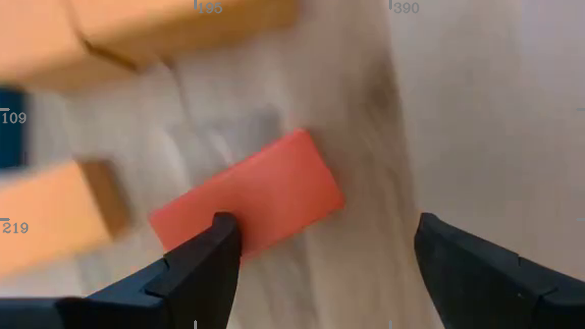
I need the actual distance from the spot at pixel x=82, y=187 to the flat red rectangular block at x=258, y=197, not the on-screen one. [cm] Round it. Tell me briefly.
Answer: Looks like 5 cm.
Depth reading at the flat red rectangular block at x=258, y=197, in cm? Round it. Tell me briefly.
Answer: Depth: 10 cm.
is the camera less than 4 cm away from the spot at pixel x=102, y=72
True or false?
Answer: False
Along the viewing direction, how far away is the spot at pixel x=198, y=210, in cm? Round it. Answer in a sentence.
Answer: Its depth is about 10 cm.
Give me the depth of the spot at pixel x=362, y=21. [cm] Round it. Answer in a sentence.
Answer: I'd estimate 10 cm.
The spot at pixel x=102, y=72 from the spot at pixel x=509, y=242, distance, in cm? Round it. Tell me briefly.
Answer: Straight line: 15 cm.
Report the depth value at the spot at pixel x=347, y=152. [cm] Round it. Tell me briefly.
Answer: Maybe 11 cm.
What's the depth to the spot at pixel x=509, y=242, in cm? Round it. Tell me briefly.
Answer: About 12 cm.
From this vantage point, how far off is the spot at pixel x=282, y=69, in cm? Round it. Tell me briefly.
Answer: 10 cm from the camera.
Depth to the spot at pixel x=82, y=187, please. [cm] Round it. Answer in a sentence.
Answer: It's roughly 10 cm from the lens.
